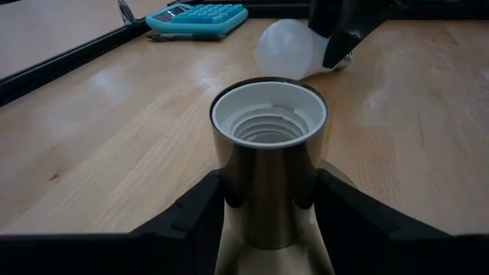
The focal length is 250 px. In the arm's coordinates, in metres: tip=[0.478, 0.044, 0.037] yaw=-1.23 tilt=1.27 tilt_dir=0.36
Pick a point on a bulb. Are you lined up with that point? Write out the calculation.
Bulb: at (291, 46)
Going straight down, the gripper lands at: (269, 234)
Gap right in the picture: about 0.032 m
Gap up in the picture: about 0.158 m
Picture right, in the arm's axes = (cos(yaw), sin(yaw)) = (cos(-1.23), sin(-1.23)) = (0.334, -0.942)
Picture up, in the arm's axes = (-sin(yaw), cos(yaw)) = (0.942, 0.334)
Move = gap right * picture right + gap up * picture up = 0.032 * (0.334, -0.942) + 0.158 * (0.942, 0.334) = (0.160, 0.023) m
New position = tip + move = (0.478, 0.044) + (0.160, 0.023) = (0.638, 0.067) m
Length of the move = sqrt(0.160^2 + 0.023^2) = 0.162 m
Lined up (within 0.02 m)? 0.162 >= 0.02, so no
